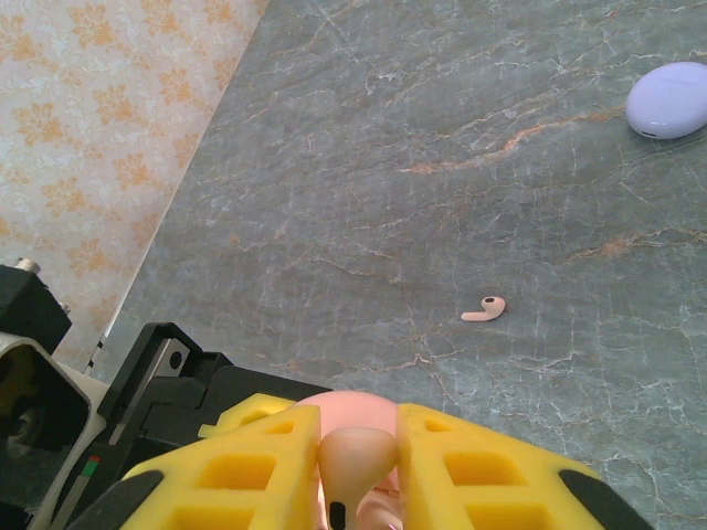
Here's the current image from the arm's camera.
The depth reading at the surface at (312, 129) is 482 mm.
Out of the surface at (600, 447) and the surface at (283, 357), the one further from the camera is the surface at (283, 357).
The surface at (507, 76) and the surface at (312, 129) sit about 215 mm from each other.
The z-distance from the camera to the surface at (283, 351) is 399 mm.
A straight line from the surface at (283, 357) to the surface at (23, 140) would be 446 mm long.
